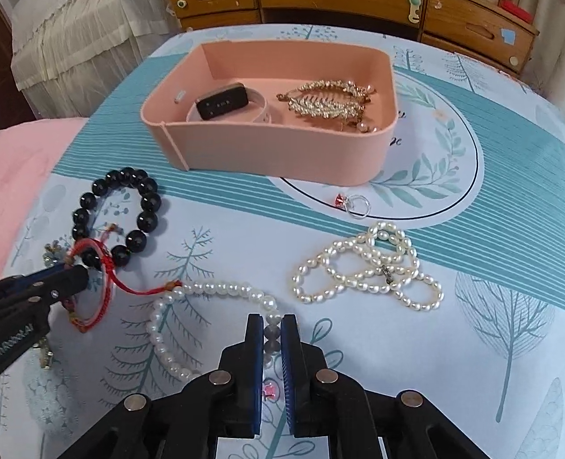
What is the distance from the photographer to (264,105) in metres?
0.25

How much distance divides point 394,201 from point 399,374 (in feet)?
0.41

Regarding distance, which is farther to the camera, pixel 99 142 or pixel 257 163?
pixel 99 142

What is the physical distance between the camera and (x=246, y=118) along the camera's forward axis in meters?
0.26

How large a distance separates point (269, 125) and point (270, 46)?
16.1cm

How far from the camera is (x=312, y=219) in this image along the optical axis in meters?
0.20

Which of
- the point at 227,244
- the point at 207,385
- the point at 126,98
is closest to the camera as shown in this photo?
the point at 207,385

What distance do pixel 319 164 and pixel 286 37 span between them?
0.31m

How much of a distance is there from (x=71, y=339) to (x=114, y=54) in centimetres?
145.0

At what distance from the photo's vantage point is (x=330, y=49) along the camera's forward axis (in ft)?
0.80

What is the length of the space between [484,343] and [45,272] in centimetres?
32.1

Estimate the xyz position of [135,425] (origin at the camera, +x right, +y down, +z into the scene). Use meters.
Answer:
(-0.034, 0.045, 0.045)

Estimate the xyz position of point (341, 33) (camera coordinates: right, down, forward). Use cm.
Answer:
(9.9, -32.5, 36.2)

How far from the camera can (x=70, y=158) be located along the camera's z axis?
28.1 centimetres

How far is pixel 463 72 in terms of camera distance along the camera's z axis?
30.2 centimetres

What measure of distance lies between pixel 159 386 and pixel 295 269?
0.12 metres

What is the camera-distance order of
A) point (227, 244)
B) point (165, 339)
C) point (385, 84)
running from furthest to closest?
point (385, 84) → point (227, 244) → point (165, 339)

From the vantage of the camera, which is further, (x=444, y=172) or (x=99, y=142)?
(x=99, y=142)

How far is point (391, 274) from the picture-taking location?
169mm

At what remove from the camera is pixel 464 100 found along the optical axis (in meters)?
0.27

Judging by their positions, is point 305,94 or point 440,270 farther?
point 305,94

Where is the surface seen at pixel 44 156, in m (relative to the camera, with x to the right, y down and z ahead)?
(-0.656, -0.229, 0.535)

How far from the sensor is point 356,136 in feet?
0.54
